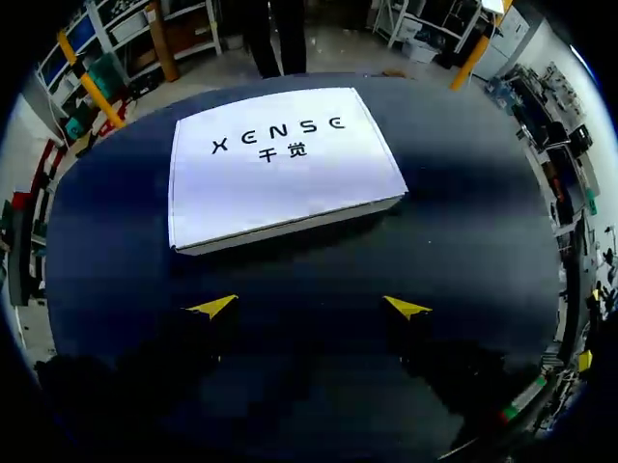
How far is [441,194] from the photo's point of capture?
206 mm

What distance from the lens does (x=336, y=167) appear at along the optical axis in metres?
0.159

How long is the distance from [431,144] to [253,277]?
10.68 inches

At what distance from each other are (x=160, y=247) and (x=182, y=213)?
66mm

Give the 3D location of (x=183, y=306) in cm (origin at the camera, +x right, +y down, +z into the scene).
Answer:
(-11.9, 7.5, 15.4)

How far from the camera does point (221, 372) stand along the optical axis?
141 millimetres

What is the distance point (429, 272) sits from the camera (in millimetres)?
180

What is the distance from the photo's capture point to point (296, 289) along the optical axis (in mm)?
168

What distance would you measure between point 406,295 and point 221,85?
1.831 metres

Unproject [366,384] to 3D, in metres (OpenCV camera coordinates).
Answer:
(0.053, 0.151, 0.146)

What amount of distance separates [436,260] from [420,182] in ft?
0.295

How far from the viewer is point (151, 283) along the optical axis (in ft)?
0.514

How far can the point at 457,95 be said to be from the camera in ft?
0.937

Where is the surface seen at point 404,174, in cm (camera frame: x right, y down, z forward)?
(10.5, -5.9, 20.8)

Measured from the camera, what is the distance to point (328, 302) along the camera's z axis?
6.57 inches

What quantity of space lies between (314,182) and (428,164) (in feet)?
0.534

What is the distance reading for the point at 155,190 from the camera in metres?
0.183

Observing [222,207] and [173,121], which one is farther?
[173,121]

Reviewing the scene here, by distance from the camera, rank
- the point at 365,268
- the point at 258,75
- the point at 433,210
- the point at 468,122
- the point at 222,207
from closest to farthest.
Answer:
the point at 222,207 < the point at 365,268 < the point at 433,210 < the point at 468,122 < the point at 258,75

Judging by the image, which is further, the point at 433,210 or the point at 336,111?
the point at 433,210

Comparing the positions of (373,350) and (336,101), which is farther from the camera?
(336,101)

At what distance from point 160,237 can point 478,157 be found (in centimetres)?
45.2

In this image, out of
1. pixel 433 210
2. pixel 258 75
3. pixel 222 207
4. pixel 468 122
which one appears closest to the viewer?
pixel 222 207
